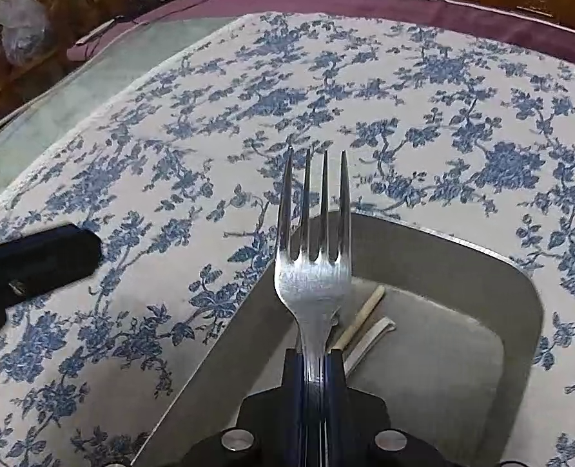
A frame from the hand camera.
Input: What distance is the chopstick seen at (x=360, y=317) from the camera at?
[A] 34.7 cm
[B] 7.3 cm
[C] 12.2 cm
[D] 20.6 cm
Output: D
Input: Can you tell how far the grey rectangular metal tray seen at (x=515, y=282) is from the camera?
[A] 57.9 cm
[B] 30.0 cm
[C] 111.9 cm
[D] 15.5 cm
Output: D
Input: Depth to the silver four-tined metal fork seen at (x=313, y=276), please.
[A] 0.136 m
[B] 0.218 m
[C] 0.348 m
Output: A
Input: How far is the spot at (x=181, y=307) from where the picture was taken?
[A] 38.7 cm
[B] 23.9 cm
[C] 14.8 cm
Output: B
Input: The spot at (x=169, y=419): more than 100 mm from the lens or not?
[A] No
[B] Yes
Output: B
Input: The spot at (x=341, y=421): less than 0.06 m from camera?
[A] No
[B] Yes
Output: A
